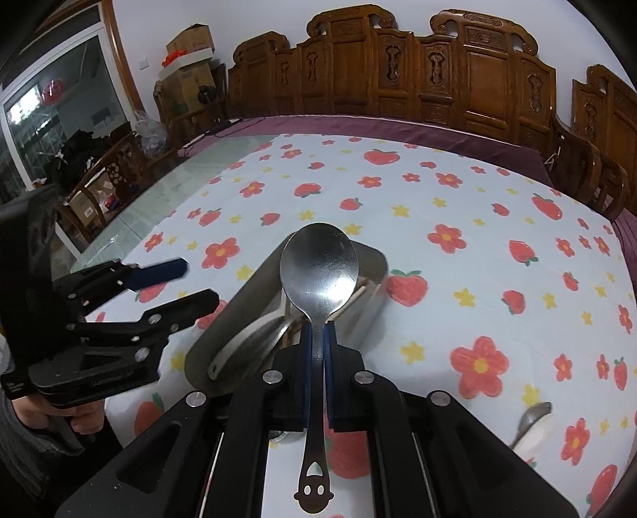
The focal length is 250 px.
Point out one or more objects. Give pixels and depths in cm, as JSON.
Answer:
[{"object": "steel spoon", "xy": [319, 271], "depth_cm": 13.4}, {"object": "cloth", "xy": [458, 207], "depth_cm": 34.4}, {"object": "tray", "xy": [368, 255], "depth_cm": 25.2}]

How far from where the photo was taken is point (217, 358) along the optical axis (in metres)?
0.23

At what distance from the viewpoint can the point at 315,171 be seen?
1.605ft

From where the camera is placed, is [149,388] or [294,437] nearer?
[294,437]

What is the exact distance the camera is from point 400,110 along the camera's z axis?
0.97m

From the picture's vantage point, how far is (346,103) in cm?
110.6

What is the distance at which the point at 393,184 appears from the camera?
41.3 centimetres

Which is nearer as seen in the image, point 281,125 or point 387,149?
point 387,149

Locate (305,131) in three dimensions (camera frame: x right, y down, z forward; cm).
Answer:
(-5.6, -63.7, 101.6)

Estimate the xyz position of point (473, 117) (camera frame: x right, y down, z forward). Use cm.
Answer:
(70.6, -68.0, 77.9)

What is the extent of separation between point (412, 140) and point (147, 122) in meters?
1.82

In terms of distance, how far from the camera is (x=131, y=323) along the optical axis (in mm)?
106

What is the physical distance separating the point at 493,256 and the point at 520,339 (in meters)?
0.12

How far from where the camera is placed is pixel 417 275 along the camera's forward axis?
0.28 meters

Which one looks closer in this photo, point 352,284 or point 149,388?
point 352,284

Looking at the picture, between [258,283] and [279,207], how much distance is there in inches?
7.99

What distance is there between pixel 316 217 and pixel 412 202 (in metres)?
0.16

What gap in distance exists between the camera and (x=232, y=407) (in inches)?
2.45
